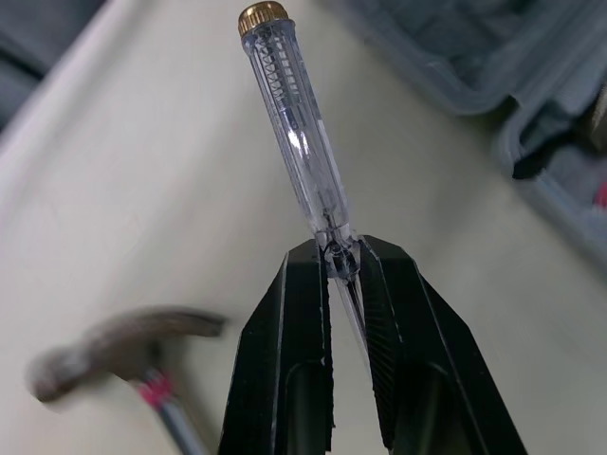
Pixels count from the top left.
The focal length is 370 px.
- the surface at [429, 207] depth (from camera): 6.2 in
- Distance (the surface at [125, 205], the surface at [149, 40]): 2.7 in
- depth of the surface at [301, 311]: 2.6 in
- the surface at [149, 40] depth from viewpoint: 5.8 in
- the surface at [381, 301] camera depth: 2.8 in
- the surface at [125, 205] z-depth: 6.1 in
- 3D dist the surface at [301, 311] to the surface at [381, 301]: 0.6 in
